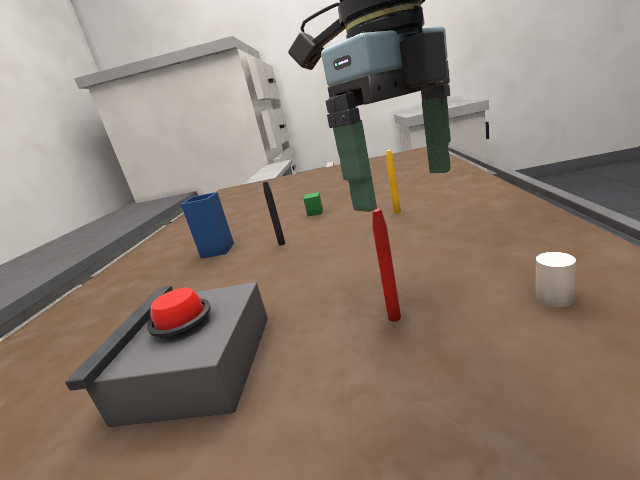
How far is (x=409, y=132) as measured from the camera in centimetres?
265.7

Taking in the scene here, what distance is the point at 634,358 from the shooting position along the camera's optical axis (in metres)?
0.301

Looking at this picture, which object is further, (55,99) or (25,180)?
(55,99)

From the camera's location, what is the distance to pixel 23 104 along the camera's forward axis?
7.895 ft

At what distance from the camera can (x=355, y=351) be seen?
1.268ft

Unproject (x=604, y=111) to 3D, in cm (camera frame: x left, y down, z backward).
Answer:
(-250.3, -113.1, -307.5)

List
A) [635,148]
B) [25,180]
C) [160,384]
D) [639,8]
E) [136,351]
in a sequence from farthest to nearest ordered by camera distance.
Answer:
[635,148]
[639,8]
[25,180]
[136,351]
[160,384]

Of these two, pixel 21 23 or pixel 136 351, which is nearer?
pixel 136 351

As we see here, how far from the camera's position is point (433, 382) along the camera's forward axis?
12.74 inches

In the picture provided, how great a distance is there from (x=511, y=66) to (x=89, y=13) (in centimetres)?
368.5

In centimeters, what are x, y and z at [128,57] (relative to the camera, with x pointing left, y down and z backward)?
(173.2, -165.0, -316.0)

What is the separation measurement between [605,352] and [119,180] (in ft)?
12.027

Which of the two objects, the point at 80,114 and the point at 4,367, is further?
the point at 80,114

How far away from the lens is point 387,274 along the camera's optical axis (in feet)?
1.308

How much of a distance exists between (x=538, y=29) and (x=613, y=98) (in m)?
0.914

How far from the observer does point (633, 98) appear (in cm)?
302.3

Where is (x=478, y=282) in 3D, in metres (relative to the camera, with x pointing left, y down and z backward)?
(-0.209, 0.056, -0.460)

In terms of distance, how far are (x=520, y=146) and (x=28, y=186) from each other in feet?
12.908

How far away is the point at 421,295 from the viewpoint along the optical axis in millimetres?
461

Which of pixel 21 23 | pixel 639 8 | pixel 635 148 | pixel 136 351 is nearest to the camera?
pixel 136 351

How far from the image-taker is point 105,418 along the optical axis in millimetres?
354

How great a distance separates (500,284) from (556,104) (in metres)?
3.454

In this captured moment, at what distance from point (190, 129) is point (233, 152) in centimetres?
35.7
